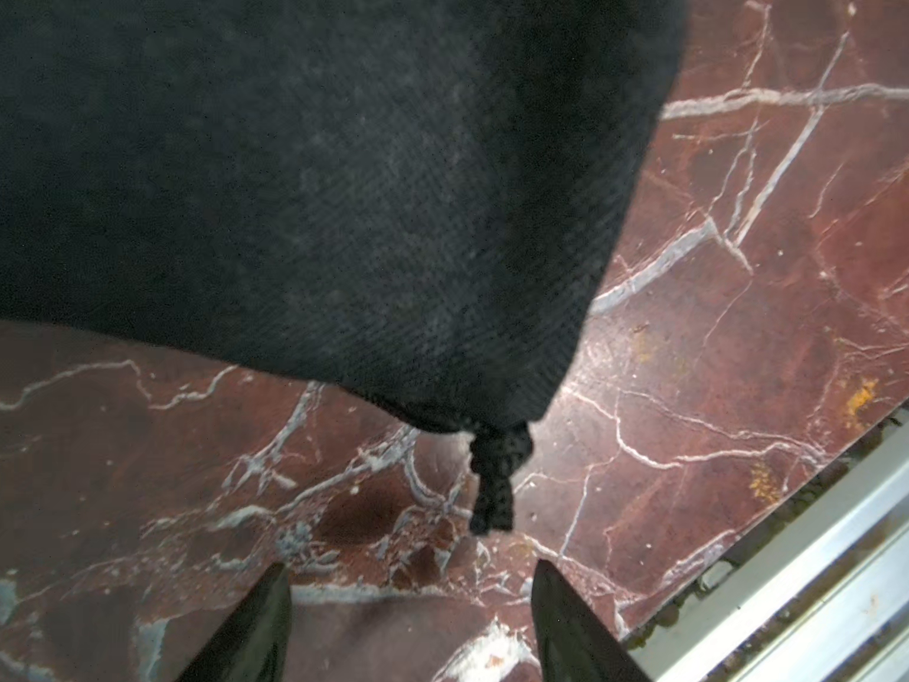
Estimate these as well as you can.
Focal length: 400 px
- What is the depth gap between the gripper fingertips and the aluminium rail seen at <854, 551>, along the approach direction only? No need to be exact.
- Roughly 3 centimeters ahead of the tips.
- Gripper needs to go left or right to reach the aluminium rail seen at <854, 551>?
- For the aluminium rail seen at <854, 551>, it's right.
